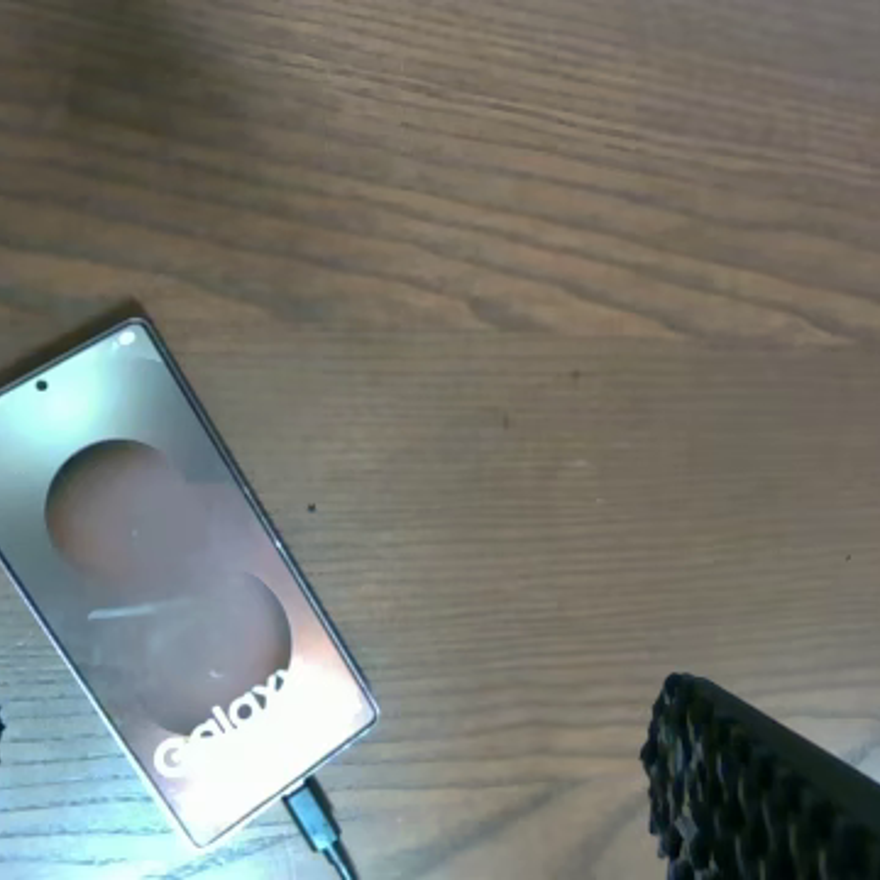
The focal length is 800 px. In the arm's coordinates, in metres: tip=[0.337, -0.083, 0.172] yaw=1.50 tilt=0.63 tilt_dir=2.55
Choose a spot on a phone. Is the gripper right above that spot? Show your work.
Phone: at (91, 473)
Going straight down, the gripper lands at: (140, 580)
Error right in the picture ~ -0.016 m
Error up in the picture ~ 0.034 m
Picture right, in the arm's axes = (cos(yaw), sin(yaw)) = (cos(1.50), sin(1.50)) = (0.071, 0.997)
Picture up, in the arm's axes = (-sin(yaw), cos(yaw)) = (-0.997, 0.071)
Move = error right * picture right + error up * picture up = -0.016 * (0.071, 0.997) + 0.034 * (-0.997, 0.071) = (-0.035, -0.014) m
Goal = tip + move = (0.337, -0.083) + (-0.035, -0.014) = (0.302, -0.097) m
Length of the move = sqrt((-0.035)**2 + (-0.014)**2) = 0.038 m
Lined up (within 0.02 m)? 0.038 >= 0.02, so no
